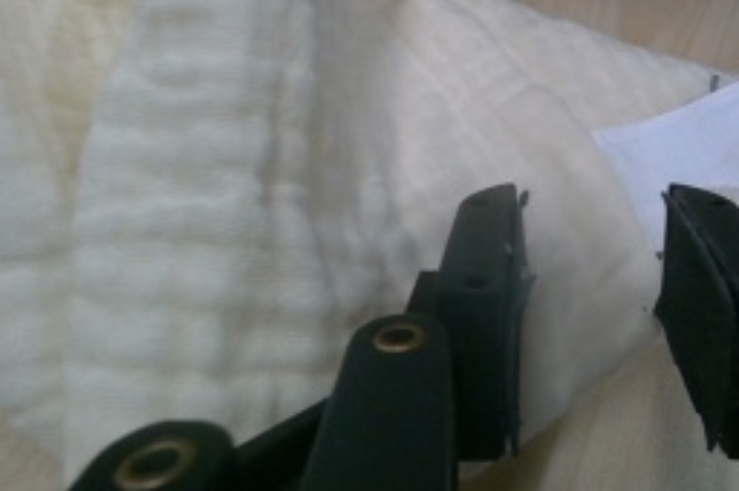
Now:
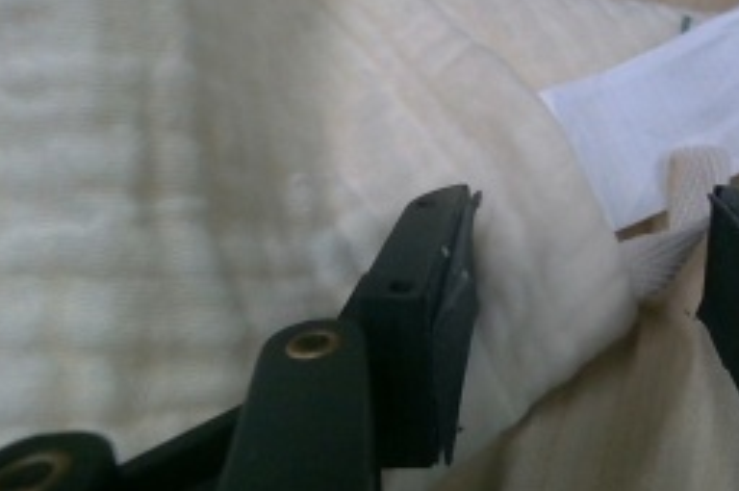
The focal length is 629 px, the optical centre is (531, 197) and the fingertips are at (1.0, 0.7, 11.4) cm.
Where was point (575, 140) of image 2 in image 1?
[620, 173]
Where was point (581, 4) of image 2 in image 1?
[626, 56]
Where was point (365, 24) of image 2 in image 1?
[437, 54]
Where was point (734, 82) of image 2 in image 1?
out of view
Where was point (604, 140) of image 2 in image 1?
[643, 178]
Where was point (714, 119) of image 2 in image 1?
[734, 166]
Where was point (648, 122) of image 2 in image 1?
[679, 165]
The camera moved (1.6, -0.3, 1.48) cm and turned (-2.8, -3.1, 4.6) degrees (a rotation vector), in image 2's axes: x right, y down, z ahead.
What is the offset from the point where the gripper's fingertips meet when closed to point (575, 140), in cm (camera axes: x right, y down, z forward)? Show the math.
Match in image 1: (620, 173)
Lens distortion: small
Without the rotation = (620, 173) rotated by (2.8, 3.1, -4.6) degrees = (652, 133)
Parallax in x = 652 - 575 = 77 px
Pixels from centre = 652 - 531 = 121 px
Depth = (focal length × move right - pixels from centre × move ahead) / parallax = (629 × 1.6 - 121 × 1.48) / 77 = (1006.4 - 179.08) / 77 = 827.32 / 77 = 10.7 cm
Right of the camera = (x - centre x) × depth / focal length = (575 - 531) × 10.7 / 629 = 0.7 cm
Down from the camera = (y - centre y) × depth / focal length = (140 - 197) × 10.7 / 629 = -1.0 cm
From the fingertips = (right, down, depth) - fingertips = (0.7, -1.0, 10.7) - (1.0, 0.7, 11.4) = (-0.3, -1.7, -0.7) cm
Between the fingers? no
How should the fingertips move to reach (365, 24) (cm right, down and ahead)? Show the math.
Match in image 1: (437, 54)
Lens distortion: small
Without the rotation = (437, 54) rotated by (2.8, 3.1, -4.6) degrees = (458, 29)
Parallax in x = 458 - 365 = 93 px
Pixels from centre = 458 - 531 = -73 px
Depth = (focal length × move right - pixels from centre × move ahead) / parallax = (629 × 1.6 - (-73) × 1.48) / 93 = (1006.4 - (-108.04)) / 93 = 1114.44 / 93 = 12.0 cm
Right of the camera = (x - centre x) × depth / focal length = (365 - 531) × 12.0 / 629 = -3.2 cm
Down from the camera = (y - centre y) × depth / focal length = (24 - 197) × 12.0 / 629 = -3.3 cm
From the fingertips = (right, down, depth) - fingertips = (-3.2, -3.3, 12.0) - (1.0, 0.7, 11.4) = (-4.2, -4.0, 0.6) cm
Between the fingers? no
